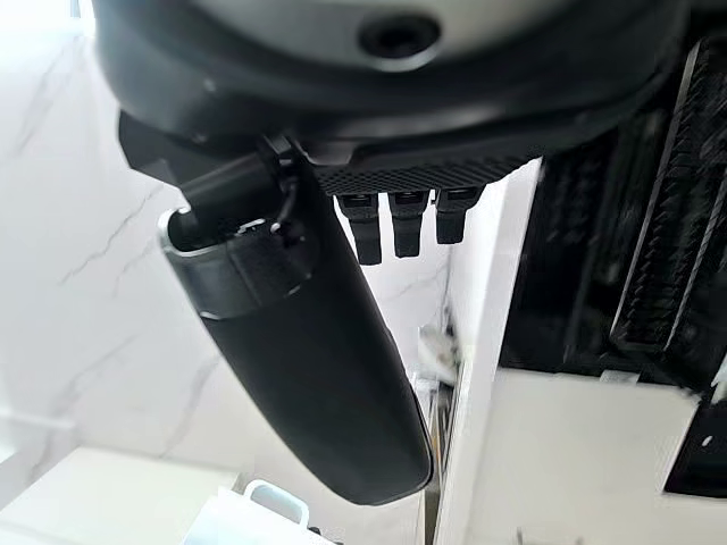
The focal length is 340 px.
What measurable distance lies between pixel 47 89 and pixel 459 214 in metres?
1.382

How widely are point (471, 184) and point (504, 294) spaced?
0.435m

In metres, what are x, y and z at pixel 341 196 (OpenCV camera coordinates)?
(-0.007, -0.028, 0.115)

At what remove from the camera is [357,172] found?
0.218 ft

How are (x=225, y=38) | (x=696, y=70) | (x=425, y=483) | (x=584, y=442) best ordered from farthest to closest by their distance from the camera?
(x=584, y=442), (x=696, y=70), (x=425, y=483), (x=225, y=38)

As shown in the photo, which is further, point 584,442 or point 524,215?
point 584,442

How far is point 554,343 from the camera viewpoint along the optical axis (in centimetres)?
52.6

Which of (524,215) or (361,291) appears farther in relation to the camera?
(524,215)

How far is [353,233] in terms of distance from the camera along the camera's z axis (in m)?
0.145

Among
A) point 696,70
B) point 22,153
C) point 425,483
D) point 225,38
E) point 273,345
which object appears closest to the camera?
point 225,38

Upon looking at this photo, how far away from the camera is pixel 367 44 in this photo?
4.3 centimetres

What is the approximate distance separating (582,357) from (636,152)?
0.295 meters

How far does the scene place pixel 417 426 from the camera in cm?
8.4

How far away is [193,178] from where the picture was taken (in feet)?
0.188

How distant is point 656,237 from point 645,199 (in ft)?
0.199

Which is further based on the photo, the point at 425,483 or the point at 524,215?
the point at 524,215

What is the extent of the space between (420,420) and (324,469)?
28mm

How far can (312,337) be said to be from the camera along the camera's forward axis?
0.215ft

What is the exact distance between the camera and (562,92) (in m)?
0.048

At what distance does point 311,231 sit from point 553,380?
0.606 meters

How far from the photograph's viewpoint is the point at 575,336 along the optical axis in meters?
0.518

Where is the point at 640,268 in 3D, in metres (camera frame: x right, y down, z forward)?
(0.398, -0.017, 0.492)

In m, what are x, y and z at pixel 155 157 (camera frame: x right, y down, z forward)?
(-0.033, -0.020, 0.055)
